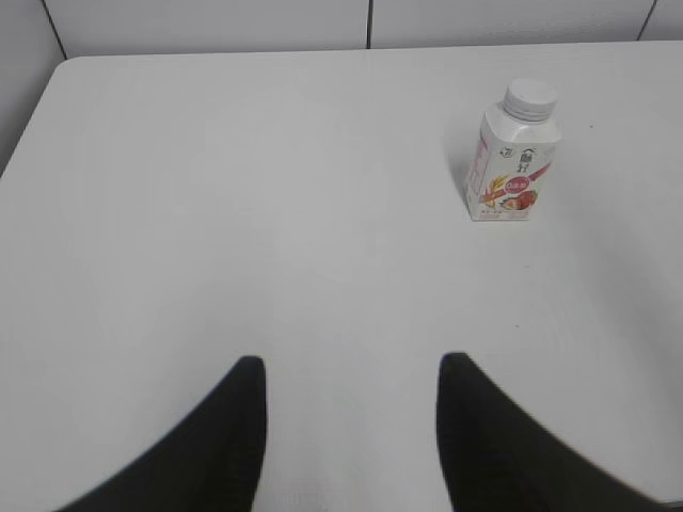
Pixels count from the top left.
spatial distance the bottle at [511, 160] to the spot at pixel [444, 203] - 90 mm
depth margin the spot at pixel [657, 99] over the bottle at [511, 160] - 183 mm
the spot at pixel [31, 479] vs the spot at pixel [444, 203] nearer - the spot at pixel [31, 479]
